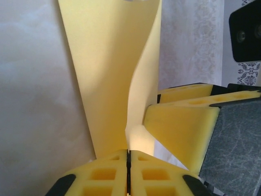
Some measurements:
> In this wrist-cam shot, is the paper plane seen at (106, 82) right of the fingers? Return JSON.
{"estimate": false}
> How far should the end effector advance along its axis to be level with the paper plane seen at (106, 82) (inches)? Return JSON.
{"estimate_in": 0.6}
